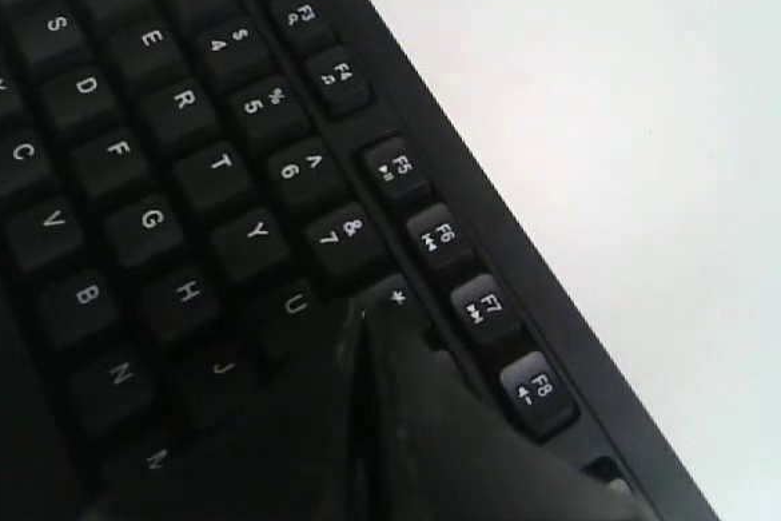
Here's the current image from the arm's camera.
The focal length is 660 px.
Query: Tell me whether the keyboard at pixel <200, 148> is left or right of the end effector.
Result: left
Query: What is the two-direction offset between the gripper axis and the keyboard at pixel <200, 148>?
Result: left: 3.7 centimetres / up: 3.0 centimetres
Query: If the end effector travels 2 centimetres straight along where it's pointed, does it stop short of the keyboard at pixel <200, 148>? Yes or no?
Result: yes
